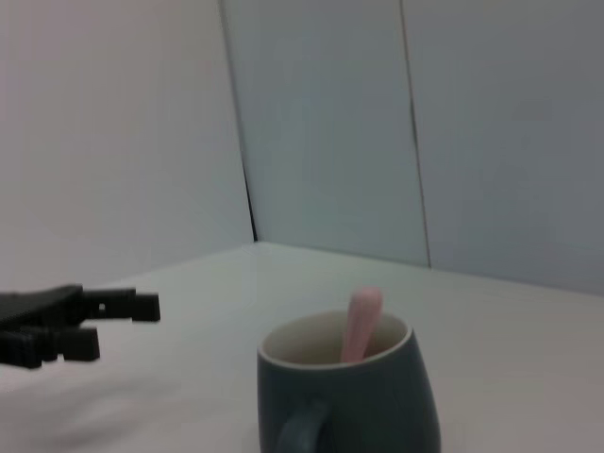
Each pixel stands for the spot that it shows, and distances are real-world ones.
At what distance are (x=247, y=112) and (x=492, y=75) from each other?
455 mm

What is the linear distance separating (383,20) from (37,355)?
517 millimetres

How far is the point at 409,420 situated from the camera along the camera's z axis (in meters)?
0.264

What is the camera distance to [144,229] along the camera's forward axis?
873mm

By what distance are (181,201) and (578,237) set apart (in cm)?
58.5

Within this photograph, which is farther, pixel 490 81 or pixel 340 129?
pixel 340 129

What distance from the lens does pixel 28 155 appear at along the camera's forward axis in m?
0.763

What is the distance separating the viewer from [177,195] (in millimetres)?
902

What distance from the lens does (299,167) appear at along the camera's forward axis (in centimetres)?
85.5

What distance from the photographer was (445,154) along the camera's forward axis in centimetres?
63.8

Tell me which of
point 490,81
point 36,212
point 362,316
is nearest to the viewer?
point 362,316

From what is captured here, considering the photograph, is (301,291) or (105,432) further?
(301,291)

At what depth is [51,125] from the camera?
2.551 ft

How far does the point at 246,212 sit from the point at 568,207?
565 millimetres

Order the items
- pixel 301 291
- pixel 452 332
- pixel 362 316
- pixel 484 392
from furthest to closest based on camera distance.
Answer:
pixel 301 291 → pixel 452 332 → pixel 484 392 → pixel 362 316

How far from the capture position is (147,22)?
849 mm

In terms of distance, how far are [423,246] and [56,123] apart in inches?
20.31

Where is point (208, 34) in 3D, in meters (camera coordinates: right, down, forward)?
(-0.159, -0.307, 0.912)

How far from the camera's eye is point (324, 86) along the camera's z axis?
0.770m

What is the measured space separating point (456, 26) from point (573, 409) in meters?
0.396

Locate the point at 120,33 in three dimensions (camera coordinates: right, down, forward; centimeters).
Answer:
(-26.9, -27.8, 82.5)

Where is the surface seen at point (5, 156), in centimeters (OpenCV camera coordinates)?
(-39.2, -9.3, 74.6)
